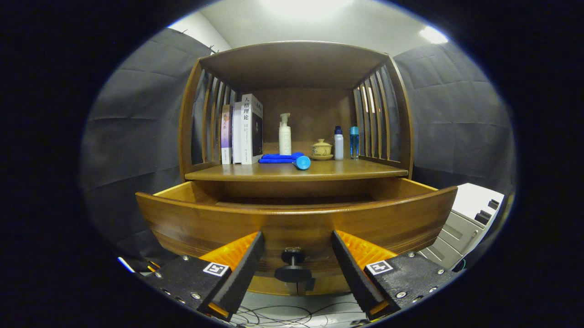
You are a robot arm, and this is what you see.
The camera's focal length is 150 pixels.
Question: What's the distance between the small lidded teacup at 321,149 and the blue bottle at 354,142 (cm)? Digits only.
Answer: 13.9

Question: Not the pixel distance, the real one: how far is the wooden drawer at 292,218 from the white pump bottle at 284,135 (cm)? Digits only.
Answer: 41.9

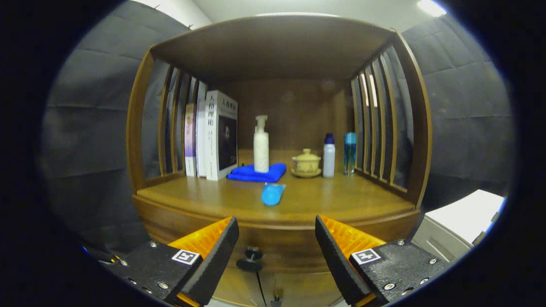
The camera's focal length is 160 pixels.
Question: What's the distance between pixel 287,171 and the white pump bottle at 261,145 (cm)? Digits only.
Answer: 14.0

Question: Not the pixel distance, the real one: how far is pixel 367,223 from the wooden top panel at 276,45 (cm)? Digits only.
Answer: 42.6

